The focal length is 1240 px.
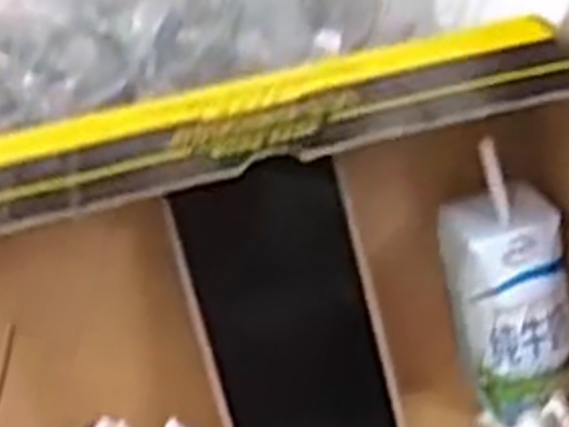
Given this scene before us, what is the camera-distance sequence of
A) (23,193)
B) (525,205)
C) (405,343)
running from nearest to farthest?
(23,193) < (525,205) < (405,343)

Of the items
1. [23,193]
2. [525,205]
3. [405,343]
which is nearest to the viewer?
[23,193]

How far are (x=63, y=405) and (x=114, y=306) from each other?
0.051m

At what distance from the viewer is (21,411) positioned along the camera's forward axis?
1.874 feet

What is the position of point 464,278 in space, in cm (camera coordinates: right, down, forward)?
(8.0, 2.9, 54.6)

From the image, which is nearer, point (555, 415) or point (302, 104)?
point (302, 104)

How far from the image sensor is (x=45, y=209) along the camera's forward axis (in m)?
0.469

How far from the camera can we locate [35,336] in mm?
567

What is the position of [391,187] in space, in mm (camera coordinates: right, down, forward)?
(50, -12, 579)

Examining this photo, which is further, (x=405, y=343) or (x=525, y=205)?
(x=405, y=343)

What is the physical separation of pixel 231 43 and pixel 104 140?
0.601 feet

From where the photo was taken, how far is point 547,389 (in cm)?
57.5

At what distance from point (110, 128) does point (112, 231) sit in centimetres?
7.4

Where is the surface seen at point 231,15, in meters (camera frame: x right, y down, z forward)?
(-0.028, -0.107, 0.675)

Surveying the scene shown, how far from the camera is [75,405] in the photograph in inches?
23.06

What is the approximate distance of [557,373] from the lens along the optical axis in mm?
573

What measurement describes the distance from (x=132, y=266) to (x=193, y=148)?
0.383 ft

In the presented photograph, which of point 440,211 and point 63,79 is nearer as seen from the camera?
point 440,211

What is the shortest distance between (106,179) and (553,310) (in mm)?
215

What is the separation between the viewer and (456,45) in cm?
52.8

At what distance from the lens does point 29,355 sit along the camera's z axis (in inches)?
22.34

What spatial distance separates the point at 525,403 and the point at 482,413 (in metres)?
0.022

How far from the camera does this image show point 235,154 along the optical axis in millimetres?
475
